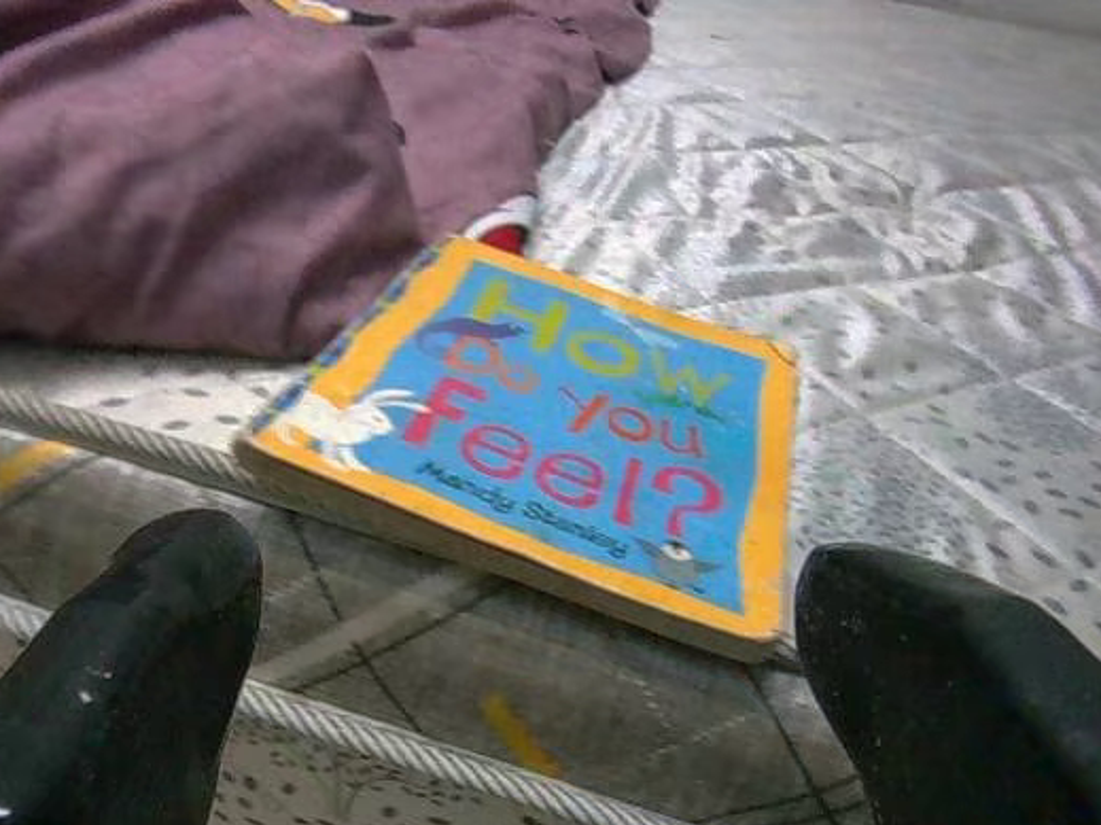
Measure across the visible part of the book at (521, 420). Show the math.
True size ≈ 16.6 cm
Opposite edges: (324, 351), (787, 513)
Size in the image = √((787 − 324)² + (513 − 351)²) = 491 px
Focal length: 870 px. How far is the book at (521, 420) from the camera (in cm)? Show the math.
Distance = focal length × true size / size in the image = 870 × 16.6 / 491 = 29.4 cm
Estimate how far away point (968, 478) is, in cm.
32.9
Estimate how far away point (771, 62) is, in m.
0.813
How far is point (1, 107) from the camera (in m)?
0.286
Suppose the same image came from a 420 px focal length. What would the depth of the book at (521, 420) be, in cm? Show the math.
Distance = focal length × true size / size in the image = 420 × 16.6 / 491 = 14.2 cm
